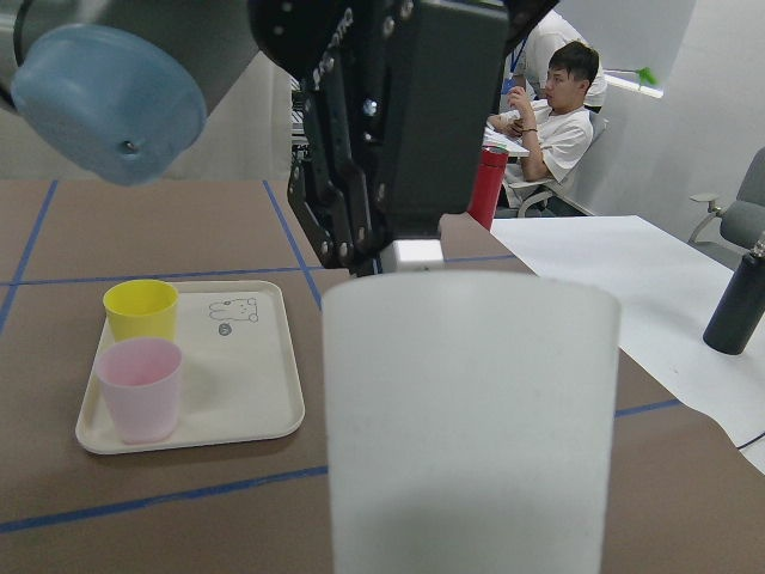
what length is the IKEA cup @ (139, 370)
(in centimetres)
around 10.1 cm
Given the IKEA cup @ (139, 370) and the yellow cup @ (139, 305), return the one farther from the camera.
the yellow cup
